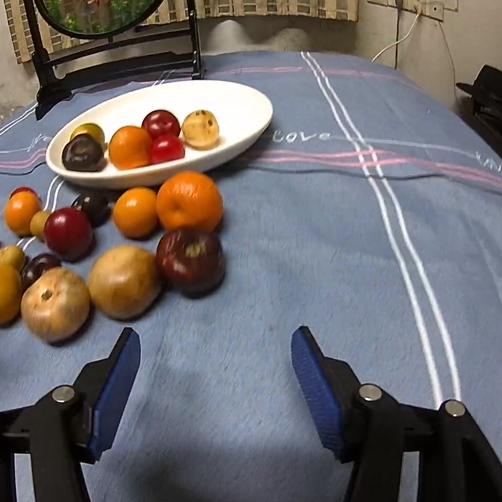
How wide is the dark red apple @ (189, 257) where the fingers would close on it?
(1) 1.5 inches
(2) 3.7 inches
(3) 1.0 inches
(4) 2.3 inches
1
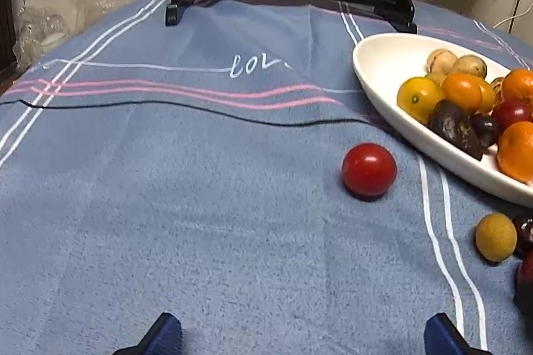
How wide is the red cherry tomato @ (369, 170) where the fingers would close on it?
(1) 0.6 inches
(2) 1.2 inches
2
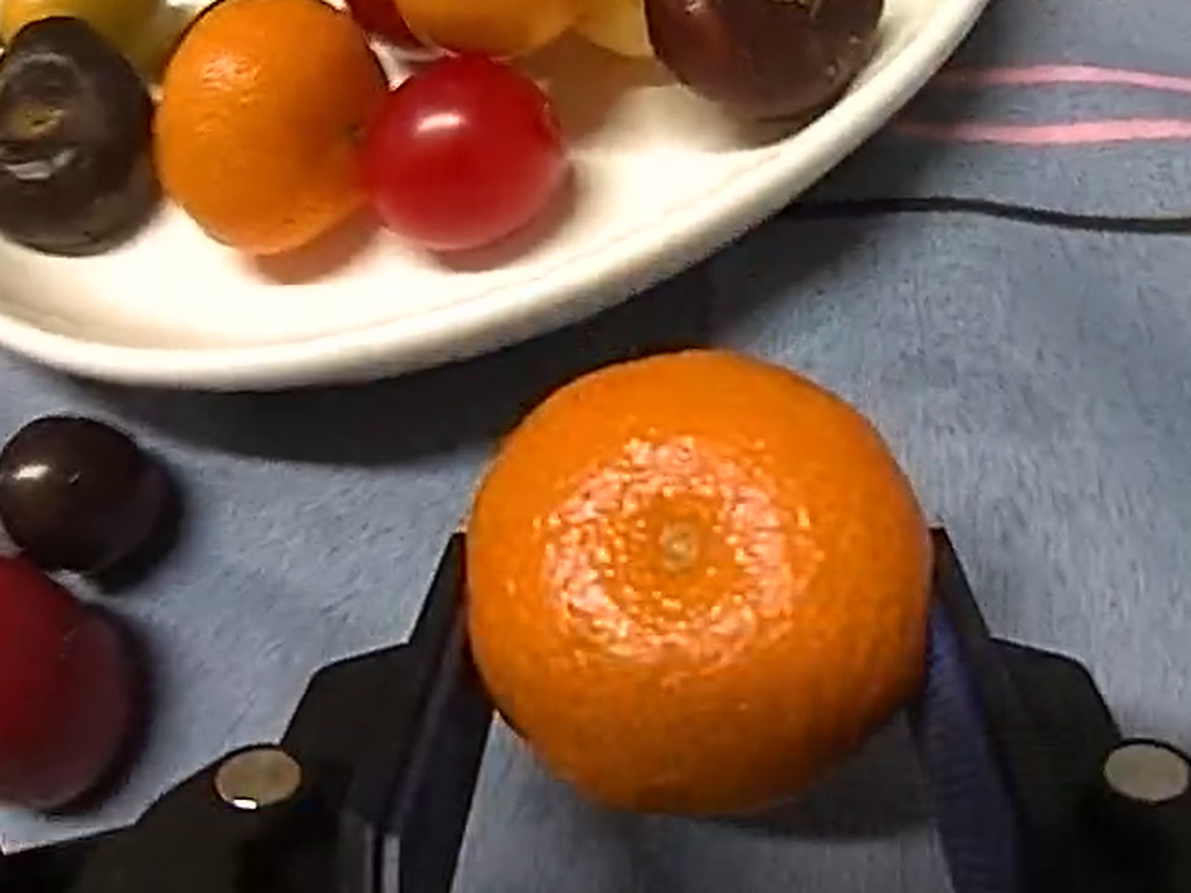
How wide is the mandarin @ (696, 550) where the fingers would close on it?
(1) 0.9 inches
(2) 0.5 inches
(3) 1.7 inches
3
